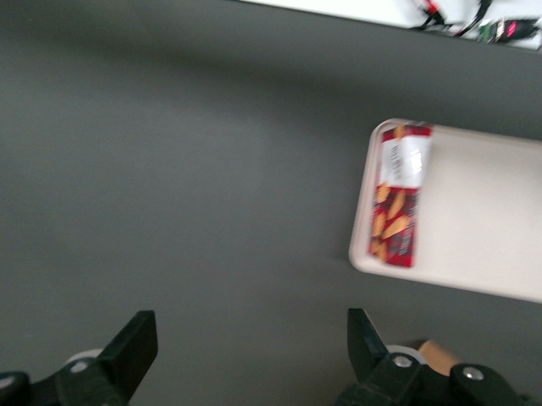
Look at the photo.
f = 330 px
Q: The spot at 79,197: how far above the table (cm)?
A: 0.0 cm
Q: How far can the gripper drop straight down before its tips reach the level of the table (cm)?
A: 42.3 cm
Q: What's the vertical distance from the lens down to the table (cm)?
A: 58.1 cm
